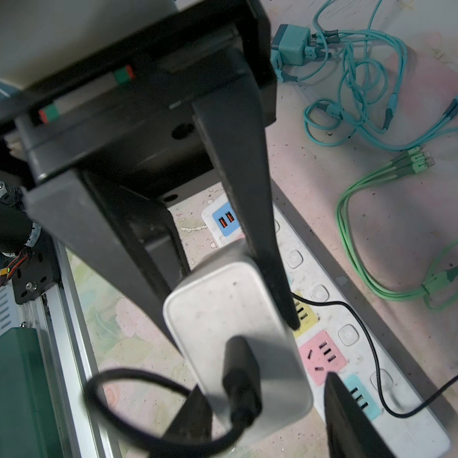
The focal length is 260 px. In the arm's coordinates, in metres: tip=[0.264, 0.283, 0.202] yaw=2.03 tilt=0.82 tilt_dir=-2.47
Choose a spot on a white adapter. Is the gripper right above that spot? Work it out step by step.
White adapter: pixel (219, 306)
Where the gripper would land: (262, 387)
Error right in the image: about -0.007 m
Error up in the image: about 0.025 m
Image right, in the arm's axes = (cos(yaw), sin(yaw)) = (cos(2.03), sin(2.03)) = (-0.443, 0.896)
Image up, in the arm's axes = (-sin(yaw), cos(yaw)) = (-0.896, -0.443)
Move = error right * image right + error up * image up = -0.007 * (-0.443, 0.896) + 0.025 * (-0.896, -0.443) = (-0.019, -0.017) m
Target = tip + move = (0.264, 0.283) + (-0.019, -0.017) = (0.245, 0.266) m
Distance to move = sqrt((-0.019)^2 + (-0.017)^2) = 0.025 m
Lined up (within 0.02 m)? 0.025 >= 0.02, so no
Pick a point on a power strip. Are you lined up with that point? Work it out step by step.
Power strip: pixel (331, 341)
Where the gripper would land: (262, 387)
Error right in the image: about 0.028 m
Error up in the image: about 0.012 m
Image right, in the arm's axes = (cos(yaw), sin(yaw)) = (cos(2.03), sin(2.03)) = (-0.443, 0.896)
Image up, in the arm's axes = (-sin(yaw), cos(yaw)) = (-0.896, -0.443)
Move = error right * image right + error up * image up = 0.028 * (-0.443, 0.896) + 0.012 * (-0.896, -0.443) = (-0.023, 0.020) m
Target = tip + move = (0.264, 0.283) + (-0.023, 0.020) = (0.241, 0.303) m
Distance to move = sqrt((-0.023)^2 + 0.020^2) = 0.030 m
Lined up (within 0.02 m)? 0.030 >= 0.02, so no
